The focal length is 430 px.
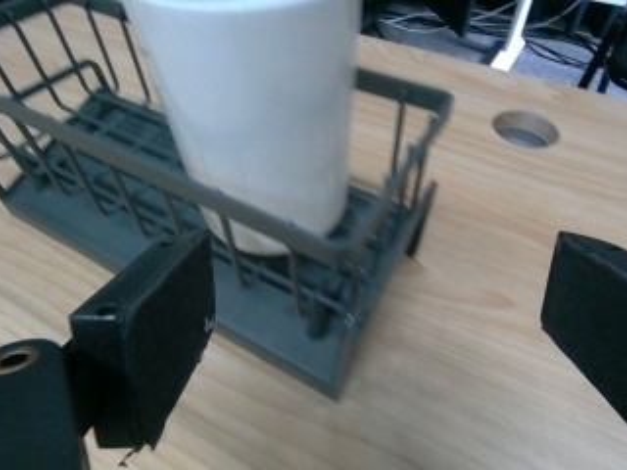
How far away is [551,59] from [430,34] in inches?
19.28

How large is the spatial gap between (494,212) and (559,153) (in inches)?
3.46

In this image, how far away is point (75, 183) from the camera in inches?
10.11

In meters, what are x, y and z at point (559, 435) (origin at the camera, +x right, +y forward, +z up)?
(0.104, 0.174, -0.085)

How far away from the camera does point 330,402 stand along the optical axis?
188mm

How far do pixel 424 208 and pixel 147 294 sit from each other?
15.6 centimetres

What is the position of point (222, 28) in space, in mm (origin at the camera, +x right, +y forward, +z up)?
(-22, 106, 51)

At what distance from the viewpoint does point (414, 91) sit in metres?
0.17

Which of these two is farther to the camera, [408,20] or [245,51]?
[408,20]

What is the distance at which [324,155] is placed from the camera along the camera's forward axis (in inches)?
5.83

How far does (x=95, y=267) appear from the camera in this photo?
9.50 inches

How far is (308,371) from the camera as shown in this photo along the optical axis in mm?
183

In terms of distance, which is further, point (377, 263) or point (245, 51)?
point (377, 263)

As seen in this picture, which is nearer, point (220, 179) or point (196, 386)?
point (220, 179)

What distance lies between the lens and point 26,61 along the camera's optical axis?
40.3cm

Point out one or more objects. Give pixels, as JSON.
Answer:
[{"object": "wire basket", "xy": [353, 324]}]

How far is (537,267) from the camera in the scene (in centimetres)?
23.2

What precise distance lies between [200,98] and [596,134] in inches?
12.40
